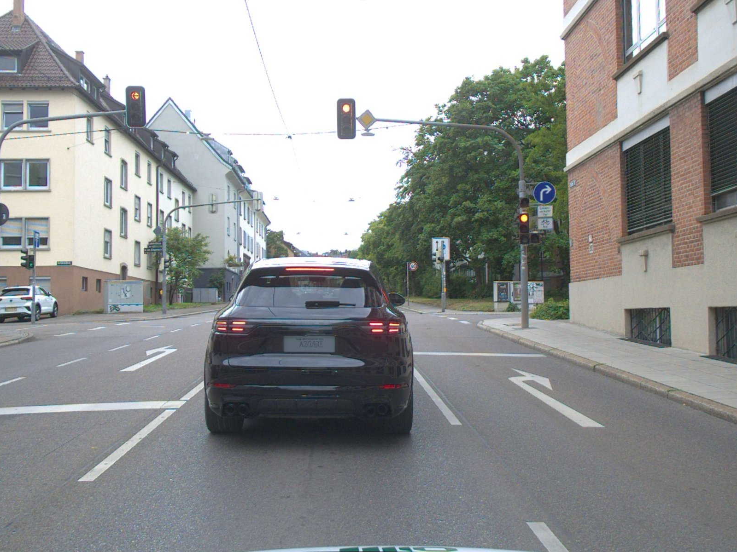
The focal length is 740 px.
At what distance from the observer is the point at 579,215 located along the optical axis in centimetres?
2039

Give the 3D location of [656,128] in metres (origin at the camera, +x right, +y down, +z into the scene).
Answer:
(6.05, -2.96, 15.71)

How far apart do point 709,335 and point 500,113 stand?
32.6 m

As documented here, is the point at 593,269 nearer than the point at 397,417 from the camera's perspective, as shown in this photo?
No

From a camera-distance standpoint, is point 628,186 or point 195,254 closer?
point 628,186

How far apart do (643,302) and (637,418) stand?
8.56 meters

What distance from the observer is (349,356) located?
646 cm

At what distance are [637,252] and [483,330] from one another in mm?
5940

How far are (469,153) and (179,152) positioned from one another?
3522 centimetres

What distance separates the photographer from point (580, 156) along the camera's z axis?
2021 cm

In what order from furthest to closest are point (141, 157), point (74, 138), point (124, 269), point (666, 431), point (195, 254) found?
point (195, 254) > point (141, 157) > point (124, 269) > point (74, 138) > point (666, 431)

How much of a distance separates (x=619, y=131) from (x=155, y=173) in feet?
142

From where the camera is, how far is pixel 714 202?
13.4m

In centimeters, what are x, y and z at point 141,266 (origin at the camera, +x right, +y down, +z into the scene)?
(-1541, -63, 5026)

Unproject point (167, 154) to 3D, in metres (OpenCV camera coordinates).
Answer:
(-17.34, -10.00, 63.94)

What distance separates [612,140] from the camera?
17690mm

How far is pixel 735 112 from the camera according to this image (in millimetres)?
12710

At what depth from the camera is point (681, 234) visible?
568 inches

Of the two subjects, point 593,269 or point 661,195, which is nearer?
point 661,195

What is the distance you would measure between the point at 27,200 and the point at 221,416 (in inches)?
1386

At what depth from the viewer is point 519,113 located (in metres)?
46.8

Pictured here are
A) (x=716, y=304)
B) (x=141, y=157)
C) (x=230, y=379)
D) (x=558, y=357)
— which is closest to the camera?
(x=230, y=379)

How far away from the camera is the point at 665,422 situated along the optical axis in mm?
8080
